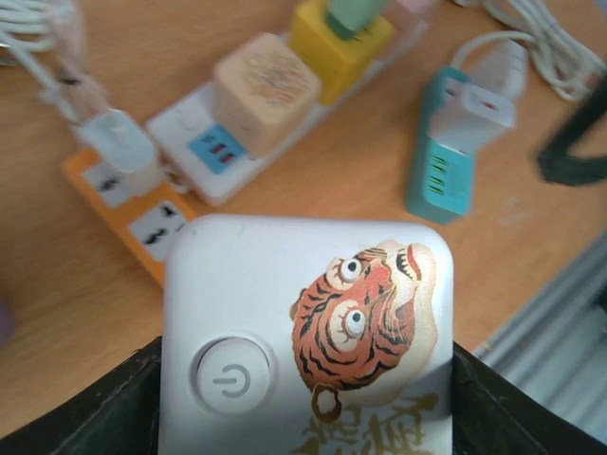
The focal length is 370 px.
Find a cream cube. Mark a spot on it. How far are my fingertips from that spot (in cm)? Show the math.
Where the fingertips would meet: pixel (303, 356), depth ≈ 9.5 cm
Cream cube: pixel (266, 89), depth ≈ 24.2 cm
Ahead = object depth - fingertip depth = 24.2 - 9.5 = 14.7 cm
Right of the fingertips ≈ -2.3 cm
Down from the fingertips ≈ -12.2 cm
Distance = √(ahead² + right² + down²) = √(14.7² + (-2.3)² + (-12.2)²) = 19.2 cm
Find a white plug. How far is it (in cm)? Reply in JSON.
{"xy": [477, 116], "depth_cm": 30.0}
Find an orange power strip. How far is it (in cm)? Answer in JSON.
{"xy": [146, 222], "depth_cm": 25.5}
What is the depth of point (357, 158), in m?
0.352
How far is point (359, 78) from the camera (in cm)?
33.3
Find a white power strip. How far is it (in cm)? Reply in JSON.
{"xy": [175, 128], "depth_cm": 28.0}
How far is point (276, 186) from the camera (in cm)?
32.2
